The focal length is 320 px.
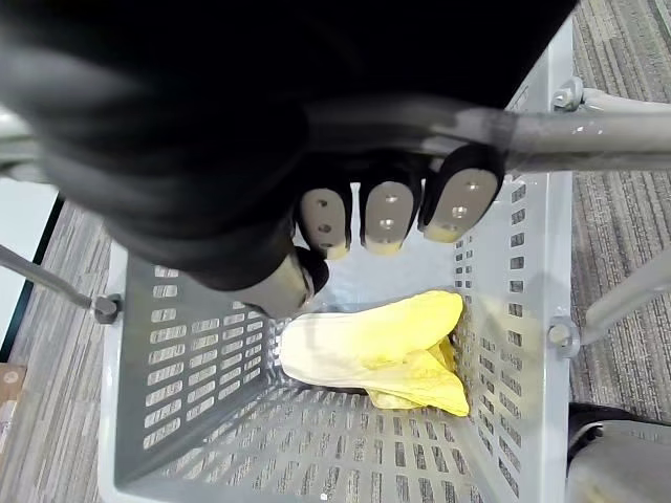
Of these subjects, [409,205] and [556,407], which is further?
[556,407]

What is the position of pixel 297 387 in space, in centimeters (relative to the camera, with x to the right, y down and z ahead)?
(-3.4, 14.1, 36.1)

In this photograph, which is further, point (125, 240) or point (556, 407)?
point (556, 407)

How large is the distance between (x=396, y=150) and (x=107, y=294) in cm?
21.8

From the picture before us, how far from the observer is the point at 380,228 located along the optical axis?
0.092 metres

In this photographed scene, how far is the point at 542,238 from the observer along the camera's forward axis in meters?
0.155

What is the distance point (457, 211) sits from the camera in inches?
3.23

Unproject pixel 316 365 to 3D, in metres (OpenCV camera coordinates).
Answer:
(-0.012, 0.113, 0.352)

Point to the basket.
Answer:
(187, 347)

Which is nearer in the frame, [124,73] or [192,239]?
[124,73]

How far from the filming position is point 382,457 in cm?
24.7

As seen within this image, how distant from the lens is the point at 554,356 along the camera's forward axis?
150 millimetres

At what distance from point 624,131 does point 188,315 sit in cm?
28.0

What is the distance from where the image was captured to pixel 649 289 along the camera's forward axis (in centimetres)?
11.5

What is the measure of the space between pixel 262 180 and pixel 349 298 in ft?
1.108

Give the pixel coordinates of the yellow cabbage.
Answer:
(367, 347)

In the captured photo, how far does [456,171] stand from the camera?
7.0 centimetres

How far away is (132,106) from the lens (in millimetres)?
43

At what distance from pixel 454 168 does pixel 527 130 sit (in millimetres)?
15
